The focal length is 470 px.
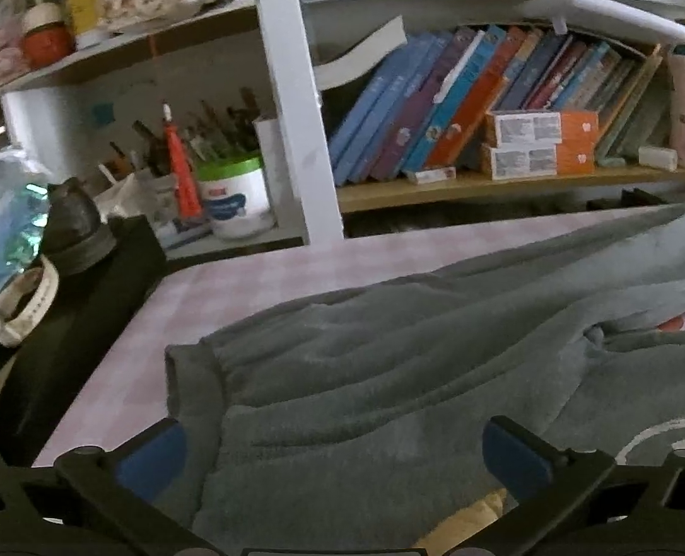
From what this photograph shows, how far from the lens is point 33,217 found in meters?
0.354

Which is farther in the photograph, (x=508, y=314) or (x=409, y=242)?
(x=409, y=242)

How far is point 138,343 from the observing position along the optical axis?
386mm

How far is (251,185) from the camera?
579 mm

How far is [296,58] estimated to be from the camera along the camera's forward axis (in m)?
0.457

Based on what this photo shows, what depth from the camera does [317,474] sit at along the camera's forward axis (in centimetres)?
20.2

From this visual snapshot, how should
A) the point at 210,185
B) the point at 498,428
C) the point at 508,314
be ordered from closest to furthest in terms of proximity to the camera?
the point at 498,428 < the point at 508,314 < the point at 210,185

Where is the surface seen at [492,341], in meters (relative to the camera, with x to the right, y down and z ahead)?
(0.087, 0.036, 0.262)

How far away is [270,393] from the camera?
251 mm

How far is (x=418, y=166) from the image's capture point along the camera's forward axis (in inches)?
23.05

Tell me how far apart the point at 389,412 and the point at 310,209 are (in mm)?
332

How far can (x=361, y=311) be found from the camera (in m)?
0.320

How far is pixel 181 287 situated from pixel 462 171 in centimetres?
37.1

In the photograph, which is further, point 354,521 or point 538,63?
point 538,63

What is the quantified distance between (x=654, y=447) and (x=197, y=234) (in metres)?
0.572

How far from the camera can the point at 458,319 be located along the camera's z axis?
0.912ft

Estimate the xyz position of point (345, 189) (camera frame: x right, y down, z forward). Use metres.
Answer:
(0.004, -0.113, 0.596)

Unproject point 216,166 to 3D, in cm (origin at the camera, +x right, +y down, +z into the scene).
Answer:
(-16.3, -14.6, 58.5)

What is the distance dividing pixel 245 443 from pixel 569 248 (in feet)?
1.086

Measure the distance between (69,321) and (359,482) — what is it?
1.038ft

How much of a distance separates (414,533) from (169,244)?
21.12 inches

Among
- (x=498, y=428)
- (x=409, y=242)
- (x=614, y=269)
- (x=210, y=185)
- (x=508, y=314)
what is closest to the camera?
(x=498, y=428)

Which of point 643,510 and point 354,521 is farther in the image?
point 354,521
